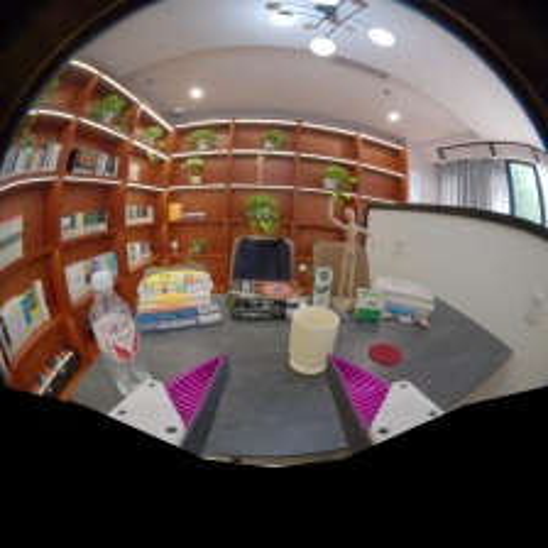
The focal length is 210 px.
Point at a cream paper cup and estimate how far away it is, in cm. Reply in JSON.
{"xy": [311, 336], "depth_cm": 35.2}
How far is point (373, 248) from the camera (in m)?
1.434
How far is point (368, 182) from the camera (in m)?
2.499
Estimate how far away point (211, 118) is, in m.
2.068
